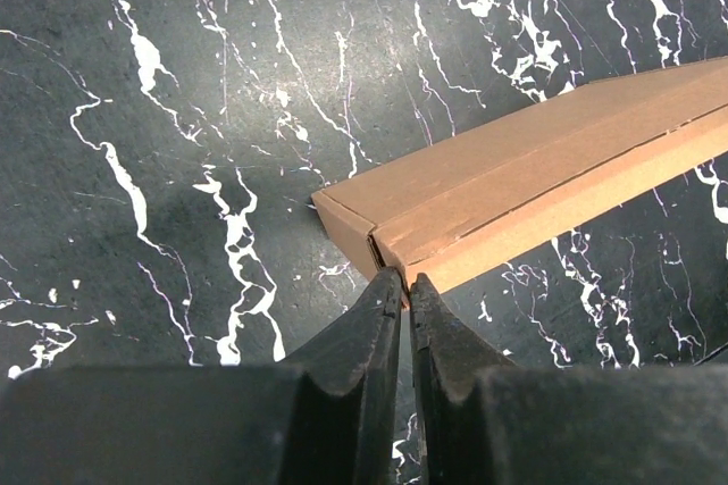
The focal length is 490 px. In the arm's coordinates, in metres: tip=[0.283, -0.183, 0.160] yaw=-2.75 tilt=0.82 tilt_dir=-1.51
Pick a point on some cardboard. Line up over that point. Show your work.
Cardboard: at (451, 209)
Where the gripper would land: (324, 220)
Error right in the image ≈ 0.021 m
Error up in the image ≈ 0.019 m
Image right, in the arm's axes = (cos(yaw), sin(yaw)) = (cos(-2.75), sin(-2.75)) = (-0.924, -0.382)
Image up, in the arm's axes = (-sin(yaw), cos(yaw)) = (0.382, -0.924)
Move = error right * image right + error up * image up = 0.021 * (-0.924, -0.382) + 0.019 * (0.382, -0.924) = (-0.012, -0.026) m
New position = tip + move = (0.283, -0.183) + (-0.012, -0.026) = (0.271, -0.209) m
Length of the move = sqrt((-0.012)^2 + (-0.026)^2) = 0.029 m
Lined up to begin with (within 0.02 m)? 0.029 >= 0.02, so no
